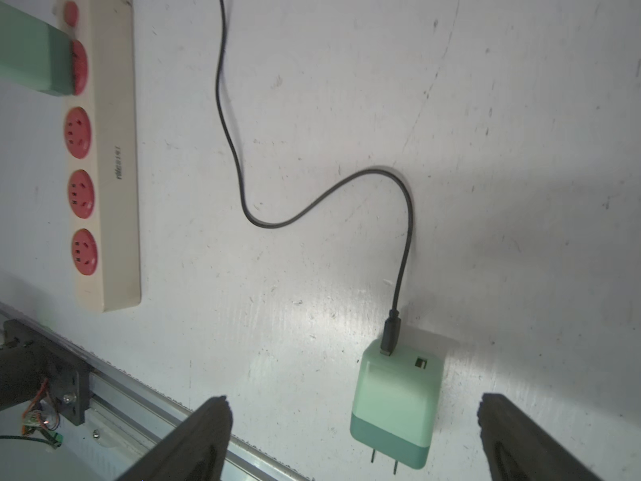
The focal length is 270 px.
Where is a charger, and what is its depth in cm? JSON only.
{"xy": [394, 403], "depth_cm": 12.5}
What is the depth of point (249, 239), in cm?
18.3
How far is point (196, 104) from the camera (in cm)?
19.3
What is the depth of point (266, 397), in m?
0.191
